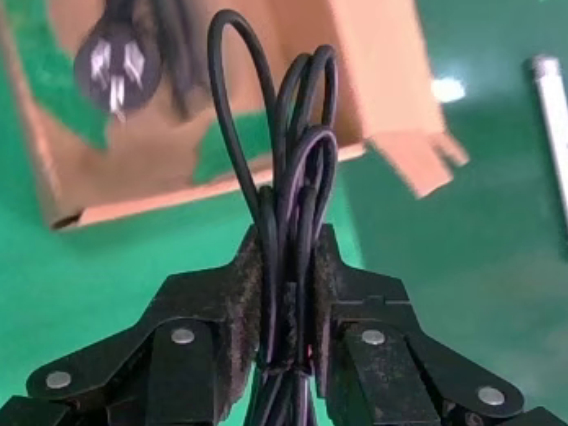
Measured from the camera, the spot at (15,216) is 354 mm away.
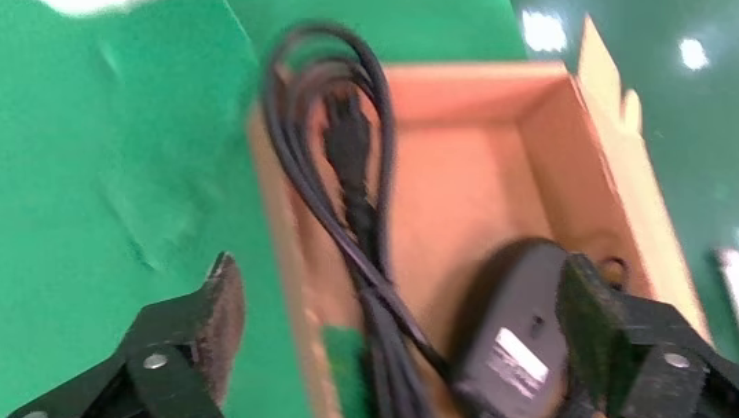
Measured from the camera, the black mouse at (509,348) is 300 mm away.
